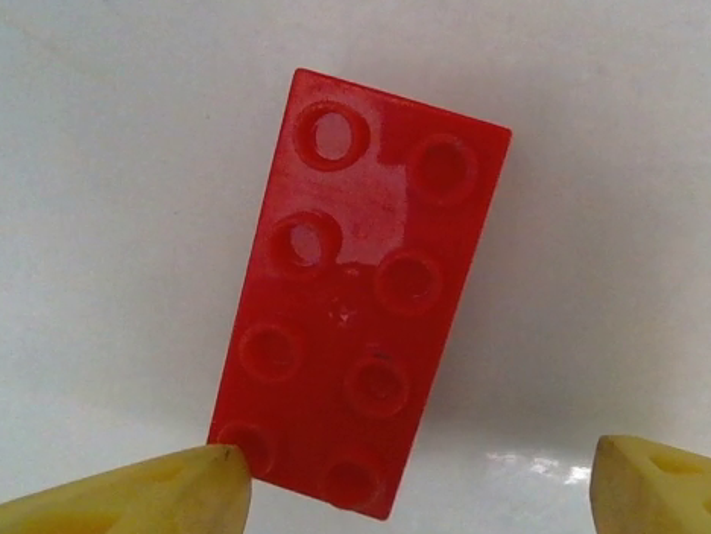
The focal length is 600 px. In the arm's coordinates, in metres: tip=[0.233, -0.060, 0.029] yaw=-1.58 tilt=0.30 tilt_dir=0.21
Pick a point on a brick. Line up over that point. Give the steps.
Brick: pixel (360, 309)
Where the gripper would land: (414, 468)
Offset right in the image ≈ -0.007 m
Offset up in the image ≈ 0.027 m
Image right, in the arm's axes = (cos(yaw), sin(yaw)) = (cos(-1.58), sin(-1.58)) = (-0.009, -1.000)
Image up, in the arm's axes = (-sin(yaw), cos(yaw)) = (1.000, -0.009)
Move = offset right · image right + offset up · image up = -0.007 · (-0.009, -1.000) + 0.027 · (1.000, -0.009) = (0.027, 0.007) m
New position = tip + move = (0.233, -0.060) + (0.027, 0.007) = (0.260, -0.053) m
Length of the move = √(0.027² + 0.007²) = 0.028 m
Already lined up (within 0.02 m)? 0.028 ≥ 0.02, so no
